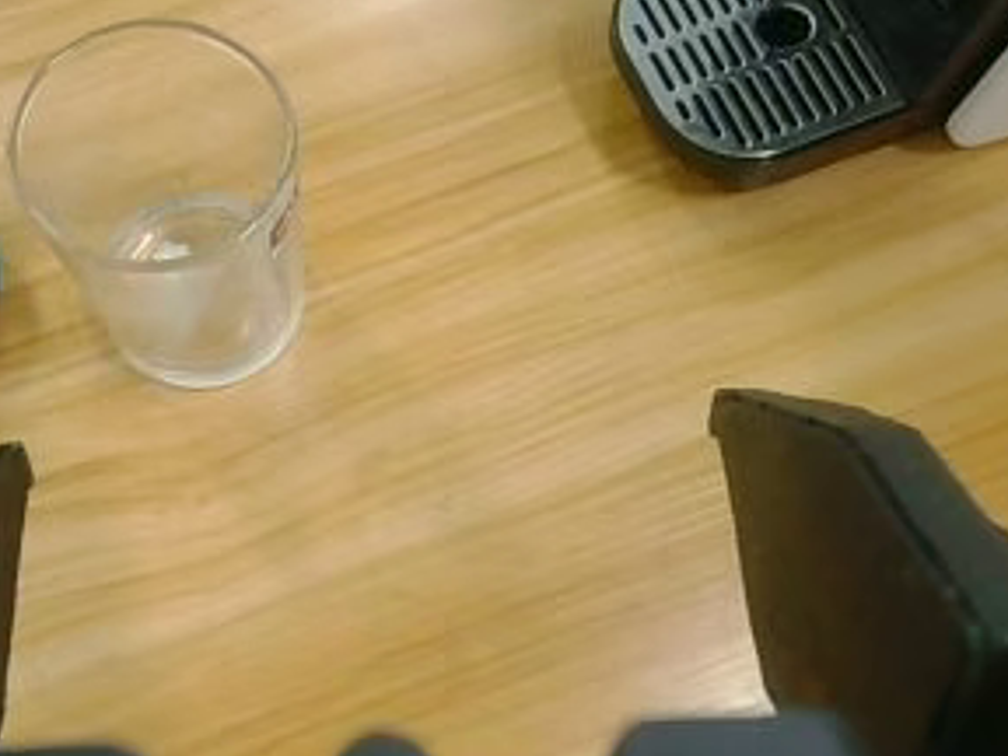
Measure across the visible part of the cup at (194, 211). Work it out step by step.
Actual span ~ 10.0 cm
Edges: (84, 38), (281, 349)
Apparent span = sqrt((281 - 84)**2 + (349 - 38)**2) = 368 px
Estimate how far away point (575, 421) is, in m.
0.329
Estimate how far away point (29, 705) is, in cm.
30.7
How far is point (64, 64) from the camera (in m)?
0.268
